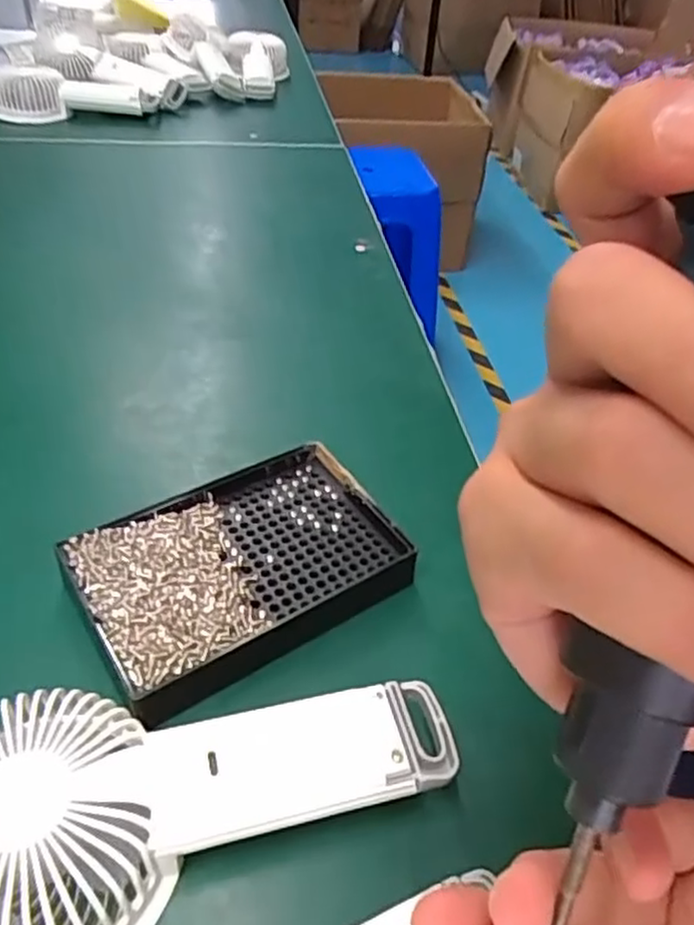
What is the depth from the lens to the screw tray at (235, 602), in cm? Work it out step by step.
Edges: (96, 641), (369, 496)
Physical span across the line of sight ≈ 14.2 cm
Span in pixels = √((369 - 96)² + (641 - 496)²) = 309 px
Focal length ≈ 690 px
Depth = focal length · physical span / span in pixels = 690 · 14.2 / 309 = 31.7 cm
